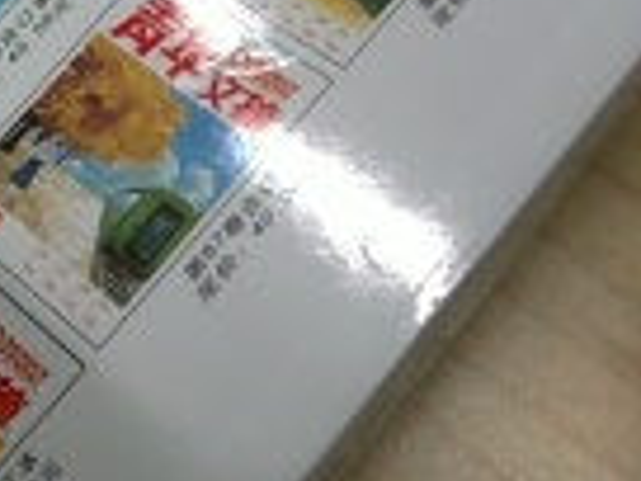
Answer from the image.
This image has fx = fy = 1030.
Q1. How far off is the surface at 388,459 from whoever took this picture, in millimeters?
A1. roughly 104 millimeters

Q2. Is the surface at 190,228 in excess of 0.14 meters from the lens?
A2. no

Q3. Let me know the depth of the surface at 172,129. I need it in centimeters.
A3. roughly 9.8 centimeters

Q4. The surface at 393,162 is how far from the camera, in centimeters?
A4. roughly 9.8 centimeters

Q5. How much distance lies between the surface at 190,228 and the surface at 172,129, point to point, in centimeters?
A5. roughly 1.0 centimeters

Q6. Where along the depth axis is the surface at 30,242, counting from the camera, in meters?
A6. roughly 0.097 meters

